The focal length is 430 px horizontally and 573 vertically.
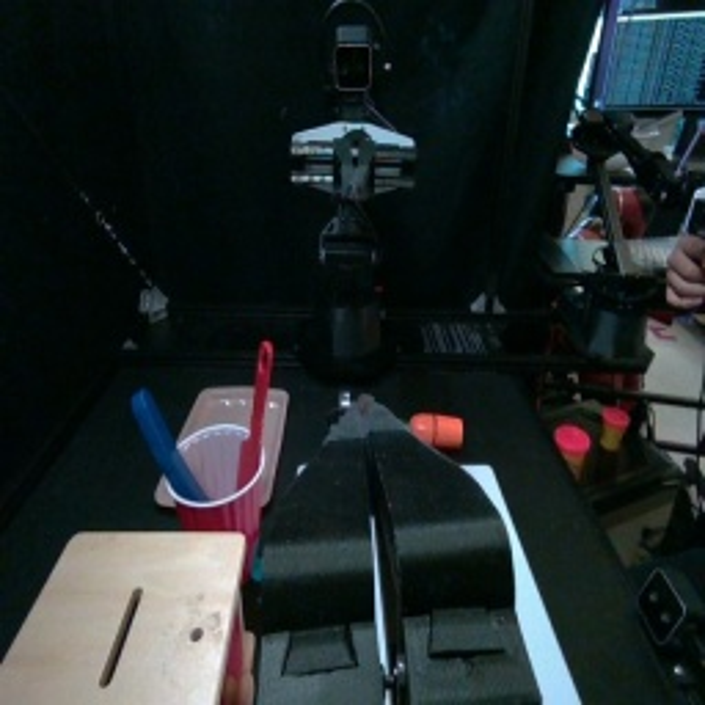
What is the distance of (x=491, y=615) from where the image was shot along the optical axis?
71 millimetres
